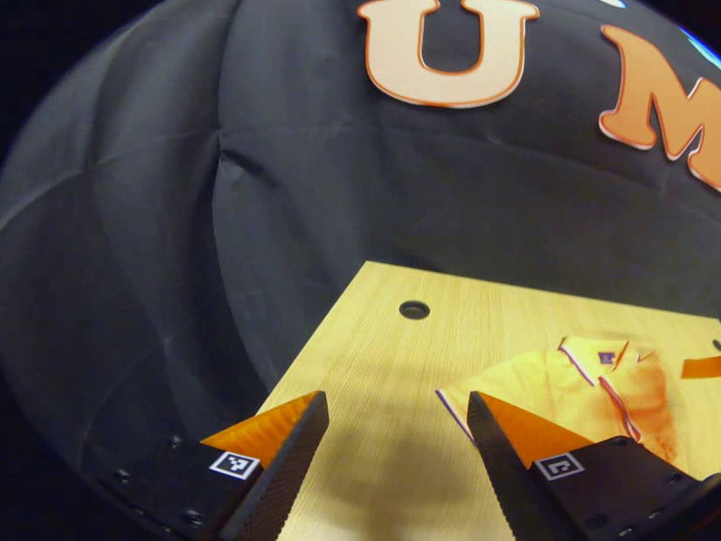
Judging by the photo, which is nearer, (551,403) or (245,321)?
(551,403)

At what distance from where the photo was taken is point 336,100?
43.4 cm

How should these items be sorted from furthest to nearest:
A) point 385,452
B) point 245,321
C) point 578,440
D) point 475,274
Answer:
point 245,321 → point 475,274 → point 385,452 → point 578,440

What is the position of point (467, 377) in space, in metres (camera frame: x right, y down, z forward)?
(0.150, 0.176, 0.354)

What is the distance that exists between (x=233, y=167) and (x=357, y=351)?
1.486ft

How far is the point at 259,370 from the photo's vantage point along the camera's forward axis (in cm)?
73.8

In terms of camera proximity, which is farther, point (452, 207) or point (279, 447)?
point (452, 207)

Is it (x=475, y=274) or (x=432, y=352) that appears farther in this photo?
(x=475, y=274)

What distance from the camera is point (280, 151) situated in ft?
1.562

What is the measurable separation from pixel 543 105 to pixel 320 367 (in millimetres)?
586

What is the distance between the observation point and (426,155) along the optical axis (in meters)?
0.451

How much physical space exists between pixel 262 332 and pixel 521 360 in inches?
23.15

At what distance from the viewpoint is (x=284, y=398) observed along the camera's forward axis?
1.066ft

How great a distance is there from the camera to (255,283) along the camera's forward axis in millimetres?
605

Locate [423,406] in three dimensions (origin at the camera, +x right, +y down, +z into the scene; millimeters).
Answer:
(76, 200, 314)

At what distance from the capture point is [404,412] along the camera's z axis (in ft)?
1.011

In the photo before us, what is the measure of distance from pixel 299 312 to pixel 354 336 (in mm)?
250

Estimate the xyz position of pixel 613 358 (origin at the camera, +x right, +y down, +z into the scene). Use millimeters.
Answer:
(447, 182, 321)

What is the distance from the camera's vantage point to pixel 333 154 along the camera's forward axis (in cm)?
49.0

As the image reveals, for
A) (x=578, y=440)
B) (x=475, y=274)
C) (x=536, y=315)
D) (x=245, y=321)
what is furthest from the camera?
(x=245, y=321)

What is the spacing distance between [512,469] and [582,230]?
51.9cm

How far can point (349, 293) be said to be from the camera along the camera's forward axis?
0.543 meters

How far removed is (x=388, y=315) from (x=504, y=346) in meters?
0.211
